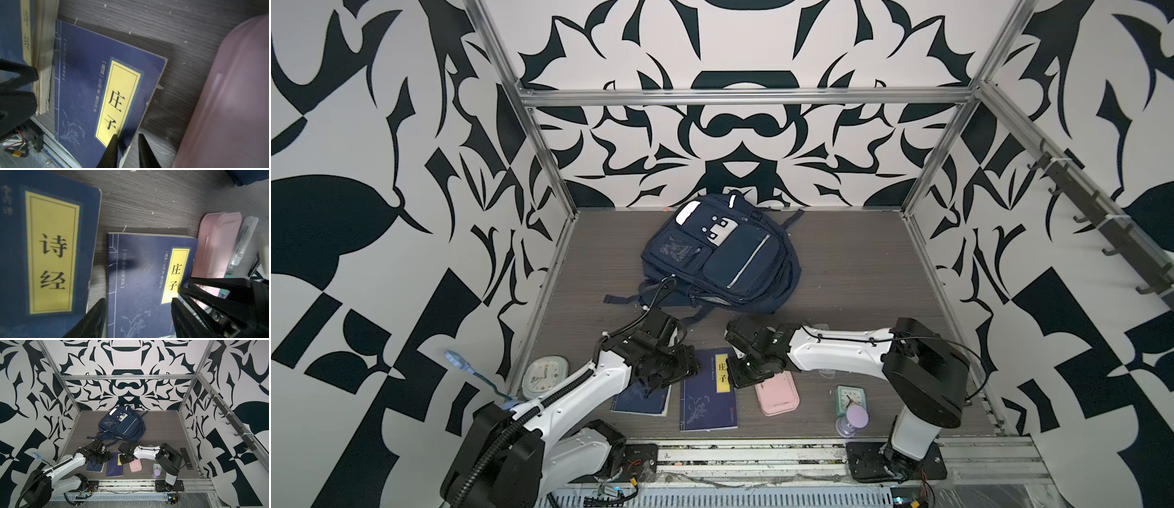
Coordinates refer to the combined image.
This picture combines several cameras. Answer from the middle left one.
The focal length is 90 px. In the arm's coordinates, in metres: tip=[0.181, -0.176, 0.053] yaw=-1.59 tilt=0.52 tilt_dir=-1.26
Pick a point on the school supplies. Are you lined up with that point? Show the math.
School supplies: pixel (243, 238)
Going straight down, the gripper lands at: (127, 290)
Offset right in the image ≈ 0.337 m
Offset up in the image ≈ 0.028 m
Image right, in the arm's axes = (cos(yaw), sin(yaw)) = (cos(-1.59), sin(-1.59)) = (-0.019, -1.000)
Image up, in the arm's axes = (-sin(yaw), cos(yaw)) = (1.000, -0.019)
Move = offset right × image right + offset up × image up = 0.337 × (-0.019, -1.000) + 0.028 × (1.000, -0.019) = (0.022, -0.338) m
Target = tip + move = (0.181, -0.176) + (0.022, -0.338) = (0.203, -0.514) m
Length of the move = √(0.022² + (-0.338)²) = 0.339 m
Lined up (within 0.02 m)? 0.339 ≥ 0.02, so no
